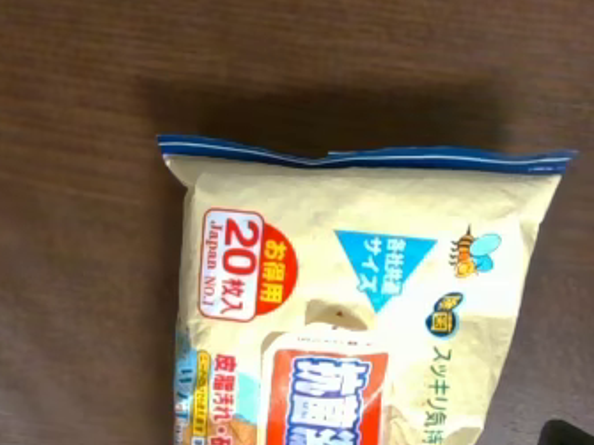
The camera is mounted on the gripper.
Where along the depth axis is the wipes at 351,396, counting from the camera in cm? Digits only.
20.5
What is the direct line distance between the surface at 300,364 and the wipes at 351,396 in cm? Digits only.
2.2
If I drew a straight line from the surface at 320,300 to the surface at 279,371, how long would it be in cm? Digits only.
3.0
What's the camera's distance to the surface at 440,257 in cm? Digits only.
19.6
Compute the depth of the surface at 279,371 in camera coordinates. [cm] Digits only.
20.3
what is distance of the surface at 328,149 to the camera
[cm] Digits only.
22.3
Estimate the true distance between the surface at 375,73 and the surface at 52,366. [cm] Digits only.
18.0
